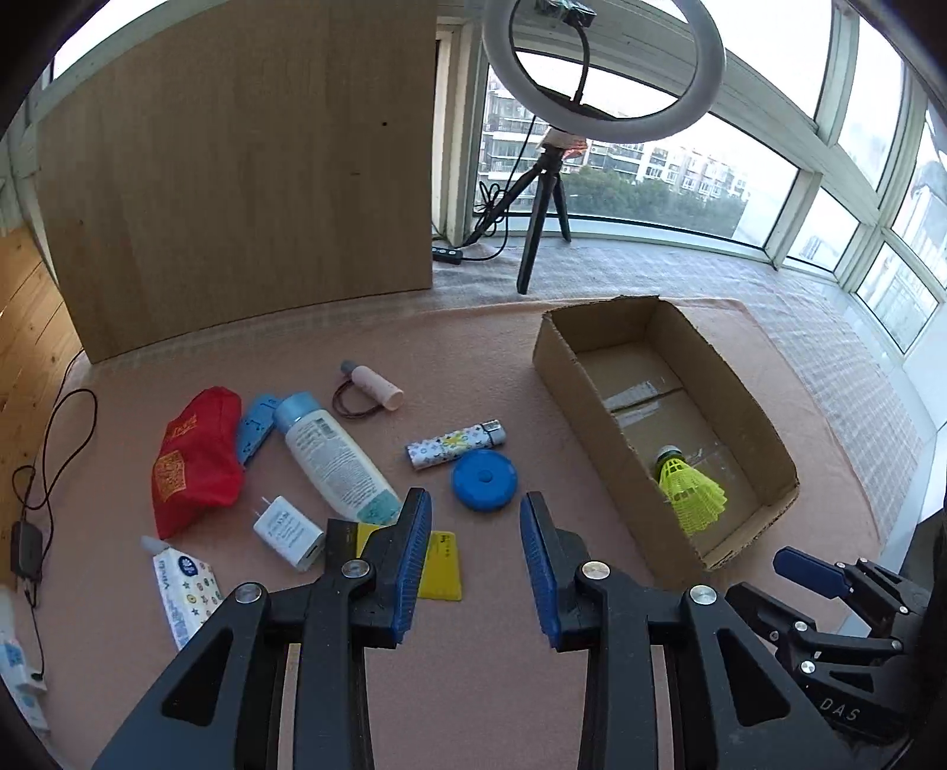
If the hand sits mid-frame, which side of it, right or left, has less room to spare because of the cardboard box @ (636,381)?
right

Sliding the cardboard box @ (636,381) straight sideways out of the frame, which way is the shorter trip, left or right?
right

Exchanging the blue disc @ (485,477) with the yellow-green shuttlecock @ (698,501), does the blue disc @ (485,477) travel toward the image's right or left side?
right

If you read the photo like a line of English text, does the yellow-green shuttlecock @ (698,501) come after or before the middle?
after

